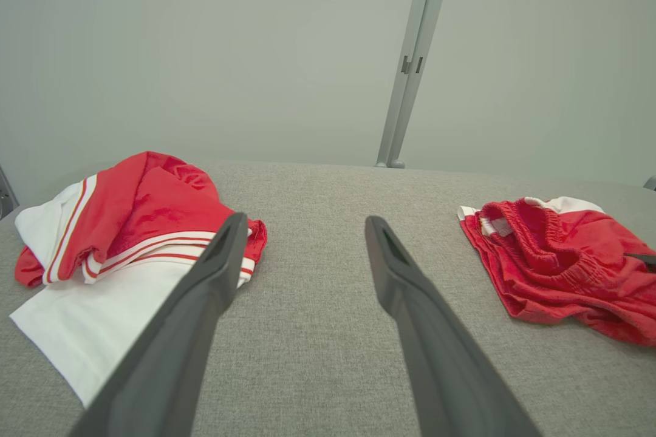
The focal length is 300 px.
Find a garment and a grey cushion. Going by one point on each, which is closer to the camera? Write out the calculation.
Garment: pixel (141, 246), depth ≈ 23.4 cm
Grey cushion: pixel (306, 377), depth ≈ 18.3 cm
Comparison: 18.3 < 23.4
Closer: grey cushion
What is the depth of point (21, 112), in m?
0.610
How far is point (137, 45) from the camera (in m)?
0.568
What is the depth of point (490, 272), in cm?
25.8
